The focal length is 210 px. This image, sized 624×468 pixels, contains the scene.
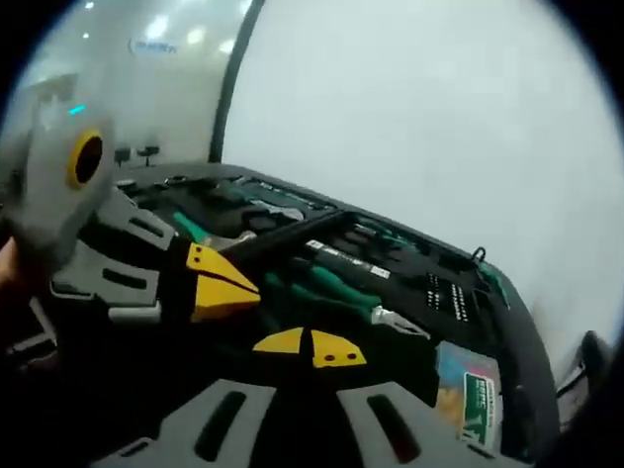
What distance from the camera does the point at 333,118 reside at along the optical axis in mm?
592

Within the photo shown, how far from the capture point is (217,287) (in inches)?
4.30

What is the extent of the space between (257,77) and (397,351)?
99.9cm

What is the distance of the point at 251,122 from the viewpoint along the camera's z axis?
769mm

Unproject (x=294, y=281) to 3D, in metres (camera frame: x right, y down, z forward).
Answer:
(-0.015, 0.040, 0.175)

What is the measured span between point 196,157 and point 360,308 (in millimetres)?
1021

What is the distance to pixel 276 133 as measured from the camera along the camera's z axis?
0.719 m

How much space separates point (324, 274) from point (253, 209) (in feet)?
0.540

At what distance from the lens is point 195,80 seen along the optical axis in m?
0.633

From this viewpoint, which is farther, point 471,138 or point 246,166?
point 246,166

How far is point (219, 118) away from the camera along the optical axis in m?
0.832

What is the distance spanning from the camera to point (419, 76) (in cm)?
41.7

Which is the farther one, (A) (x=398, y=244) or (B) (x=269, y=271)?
(A) (x=398, y=244)

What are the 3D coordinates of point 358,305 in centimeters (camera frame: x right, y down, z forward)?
(3.8, 5.8, 16.1)

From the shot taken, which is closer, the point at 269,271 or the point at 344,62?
the point at 269,271

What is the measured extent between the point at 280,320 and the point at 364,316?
2.55 inches

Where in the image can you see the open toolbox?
(510,325)

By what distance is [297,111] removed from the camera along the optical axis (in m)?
0.651
